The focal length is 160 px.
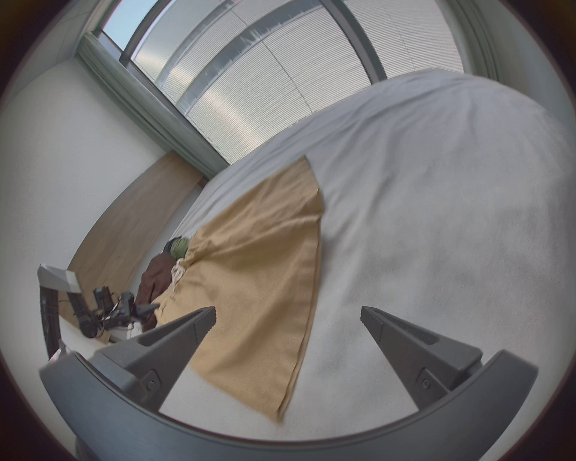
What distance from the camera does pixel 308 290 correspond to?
16.4cm

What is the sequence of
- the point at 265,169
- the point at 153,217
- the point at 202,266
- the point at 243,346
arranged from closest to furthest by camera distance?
the point at 243,346, the point at 202,266, the point at 265,169, the point at 153,217

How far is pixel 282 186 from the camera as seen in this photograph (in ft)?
1.166

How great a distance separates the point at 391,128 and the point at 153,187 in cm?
140.6

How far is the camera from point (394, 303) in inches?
4.29

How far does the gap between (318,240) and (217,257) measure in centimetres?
22.6

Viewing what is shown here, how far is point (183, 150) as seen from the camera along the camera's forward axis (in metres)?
1.105

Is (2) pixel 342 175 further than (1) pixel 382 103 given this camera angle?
No

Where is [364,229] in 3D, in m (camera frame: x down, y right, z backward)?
(-0.001, 0.090, -0.170)

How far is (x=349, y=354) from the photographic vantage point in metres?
0.106

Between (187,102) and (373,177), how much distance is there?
1.543m

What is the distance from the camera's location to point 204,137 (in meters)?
1.150

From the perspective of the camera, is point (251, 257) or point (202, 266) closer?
point (251, 257)

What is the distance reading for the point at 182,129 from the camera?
97.2 cm

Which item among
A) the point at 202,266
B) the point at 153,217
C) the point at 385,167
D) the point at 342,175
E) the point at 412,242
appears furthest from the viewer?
the point at 153,217

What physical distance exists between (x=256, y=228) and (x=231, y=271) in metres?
0.095

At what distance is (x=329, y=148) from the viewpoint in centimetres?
35.9

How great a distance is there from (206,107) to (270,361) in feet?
5.001

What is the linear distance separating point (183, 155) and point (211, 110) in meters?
0.457

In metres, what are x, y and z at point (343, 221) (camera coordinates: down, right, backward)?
(-0.011, 0.073, -0.196)

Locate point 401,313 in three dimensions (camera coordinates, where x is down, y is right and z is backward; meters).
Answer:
(0.068, 0.094, -0.101)

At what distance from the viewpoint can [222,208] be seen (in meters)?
0.553

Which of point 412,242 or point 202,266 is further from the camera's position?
point 202,266
